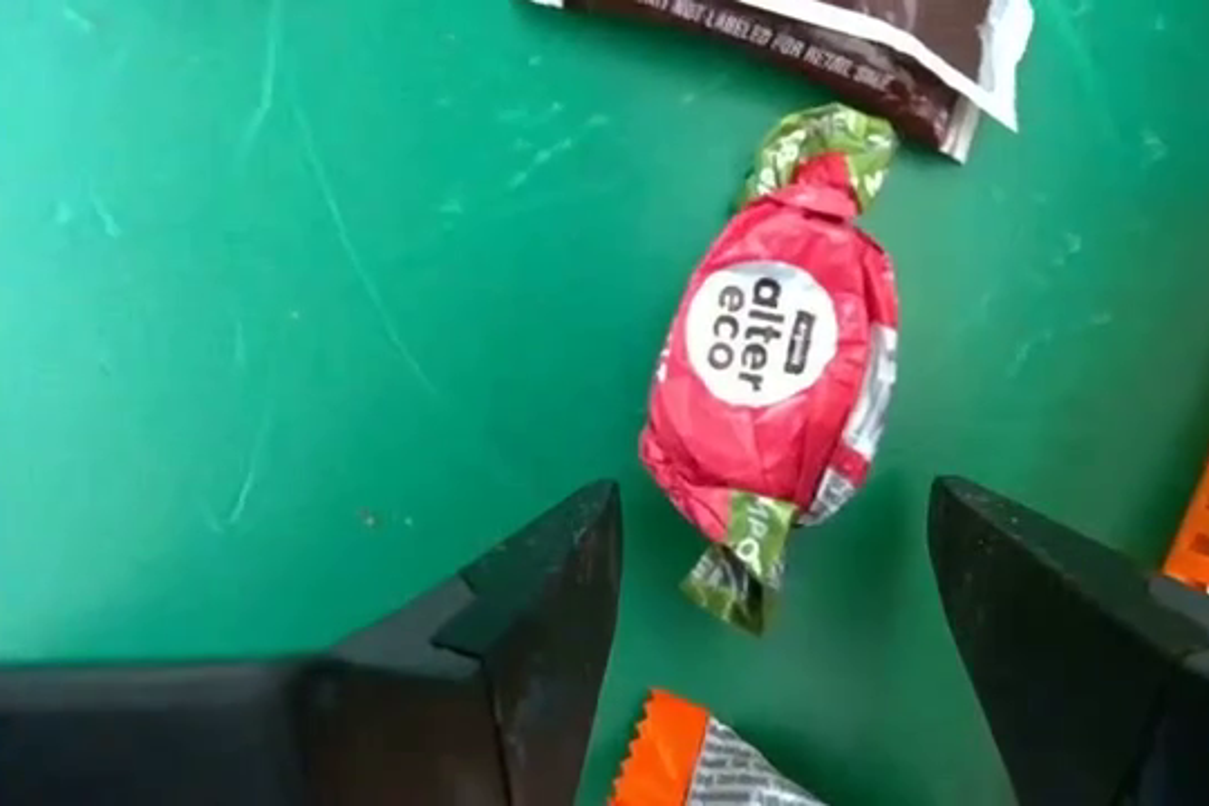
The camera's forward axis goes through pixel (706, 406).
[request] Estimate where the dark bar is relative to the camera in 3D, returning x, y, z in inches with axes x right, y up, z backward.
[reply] (0.7, 2.1, -4.1)
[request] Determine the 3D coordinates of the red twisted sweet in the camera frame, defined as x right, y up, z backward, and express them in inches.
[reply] (0.4, 0.2, -3.9)
